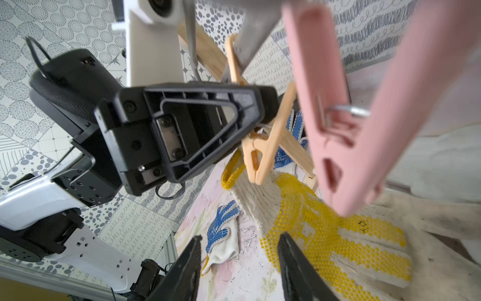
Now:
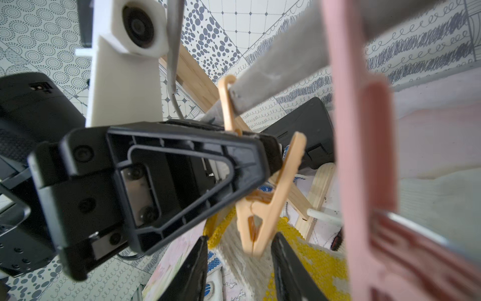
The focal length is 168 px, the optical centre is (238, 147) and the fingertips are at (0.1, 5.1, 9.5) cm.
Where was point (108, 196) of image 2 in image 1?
[149, 139]
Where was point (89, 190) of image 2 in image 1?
[136, 134]
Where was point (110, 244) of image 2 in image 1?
[153, 175]
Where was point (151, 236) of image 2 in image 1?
[181, 169]
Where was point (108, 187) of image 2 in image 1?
[149, 133]
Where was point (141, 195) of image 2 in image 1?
[172, 139]
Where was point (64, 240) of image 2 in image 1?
[125, 166]
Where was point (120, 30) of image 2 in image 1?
[145, 3]
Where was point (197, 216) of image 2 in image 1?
[213, 151]
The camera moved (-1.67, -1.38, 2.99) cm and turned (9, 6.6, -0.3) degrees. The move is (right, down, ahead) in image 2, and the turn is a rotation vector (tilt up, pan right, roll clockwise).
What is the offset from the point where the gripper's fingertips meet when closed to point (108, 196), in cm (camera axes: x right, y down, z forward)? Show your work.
Same point in image 1: (149, 139)
Lens distortion: small, but non-square pixels can throw off triangulation
Depth ≈ 9.3 cm
Right of the camera ≈ -7.2 cm
Down from the camera ≈ 2.5 cm
From the fingertips = (right, down, depth) − fingertips = (-7.2, 2.5, 9.3) − (0.1, 5.1, 9.5) = (-7.3, -2.6, -0.2) cm
Between the fingers? no
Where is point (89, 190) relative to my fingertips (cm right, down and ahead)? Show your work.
Same point in image 1: (136, 134)
Lens distortion: small, but non-square pixels can throw off triangulation
Depth ≈ 8.6 cm
Right of the camera = (x − centre x) × depth / focal length = (89 − 238) × 8.6 / 168 = -7.6 cm
Down from the camera = (y − centre y) × depth / focal length = (190 − 147) × 8.6 / 168 = 2.2 cm
From the fingertips = (right, down, depth) − fingertips = (-7.6, 2.2, 8.6) − (0.1, 5.1, 9.5) = (-7.7, -2.9, -0.9) cm
Between the fingers? no
